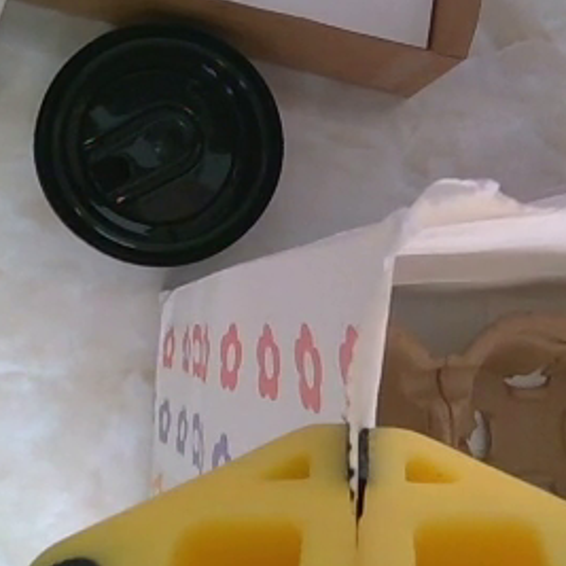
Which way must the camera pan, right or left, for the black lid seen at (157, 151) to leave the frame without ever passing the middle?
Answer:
right
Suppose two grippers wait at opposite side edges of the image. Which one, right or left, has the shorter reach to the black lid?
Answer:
left
